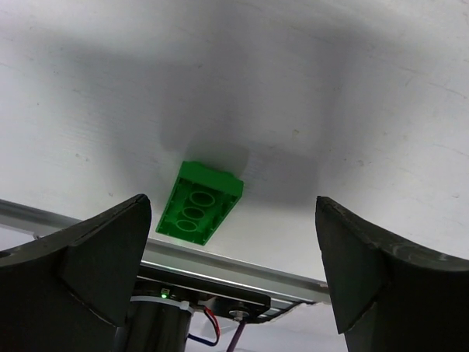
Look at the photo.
> The longer green lego near column 206, row 193 sits on which side of the fingers, left or right? Answer in a sentence.
In the photo, the longer green lego near column 206, row 193 is found to the left of the gripper.
> What's the camera's distance to the longer green lego near column 206, row 193, in mm? Answer in a sentence.
The longer green lego near column 206, row 193 is at a depth of 151 mm.
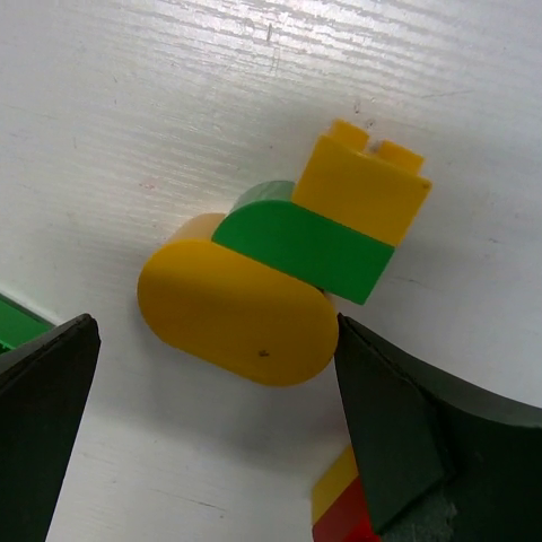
> The green lego near column 293, row 239 sits on which side of the fingers, left or right? Answer in a sentence.
In the photo, the green lego near column 293, row 239 is found to the right of the gripper.
> What's the camera's distance to the yellow brick near column 342, row 473, in mm? Answer in a sentence.
The yellow brick near column 342, row 473 is at a depth of 177 mm.
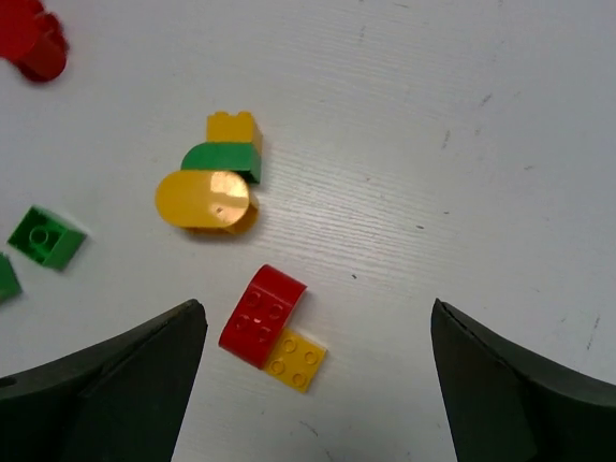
> The red lego near column 257, row 321 sits on which side of the fingers, left or right? Answer in a sentence.
In the photo, the red lego near column 257, row 321 is found to the left of the gripper.
> What's the camera's distance to the red lego near column 257, row 321, in mm? Answer in a sentence.
The red lego near column 257, row 321 is at a depth of 259 mm.
